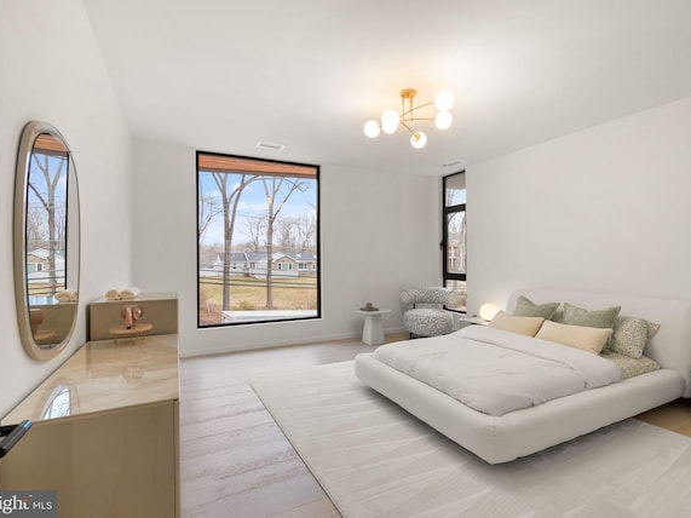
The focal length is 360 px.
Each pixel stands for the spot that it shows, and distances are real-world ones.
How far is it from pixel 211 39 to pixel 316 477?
2852 mm

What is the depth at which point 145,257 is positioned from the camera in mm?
4572

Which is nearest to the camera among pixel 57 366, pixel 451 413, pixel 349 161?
pixel 57 366

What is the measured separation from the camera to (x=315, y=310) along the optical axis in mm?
5659

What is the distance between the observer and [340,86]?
299cm

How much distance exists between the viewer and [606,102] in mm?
3180

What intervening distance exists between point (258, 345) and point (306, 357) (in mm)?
903

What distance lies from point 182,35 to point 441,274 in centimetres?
513

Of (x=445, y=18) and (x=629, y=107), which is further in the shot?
(x=629, y=107)

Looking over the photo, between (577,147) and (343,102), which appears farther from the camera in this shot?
(577,147)

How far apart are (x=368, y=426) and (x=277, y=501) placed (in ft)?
3.07

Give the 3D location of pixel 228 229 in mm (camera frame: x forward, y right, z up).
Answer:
(5145, -1658, 421)

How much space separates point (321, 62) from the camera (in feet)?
8.64

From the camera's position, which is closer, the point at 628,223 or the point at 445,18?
the point at 445,18

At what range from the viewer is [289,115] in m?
3.64

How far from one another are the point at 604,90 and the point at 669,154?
0.98 meters

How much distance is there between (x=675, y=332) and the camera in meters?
2.92

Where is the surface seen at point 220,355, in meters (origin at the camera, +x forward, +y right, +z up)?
(4.80, -1.64, -1.28)

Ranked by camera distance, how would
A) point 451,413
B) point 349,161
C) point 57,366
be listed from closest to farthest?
point 57,366 → point 451,413 → point 349,161

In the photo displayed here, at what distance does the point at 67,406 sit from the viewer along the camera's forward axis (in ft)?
4.39

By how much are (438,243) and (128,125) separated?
4.81 meters

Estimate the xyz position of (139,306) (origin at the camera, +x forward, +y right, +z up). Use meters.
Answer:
(2.55, -1.43, -0.33)

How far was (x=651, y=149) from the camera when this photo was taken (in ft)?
10.9
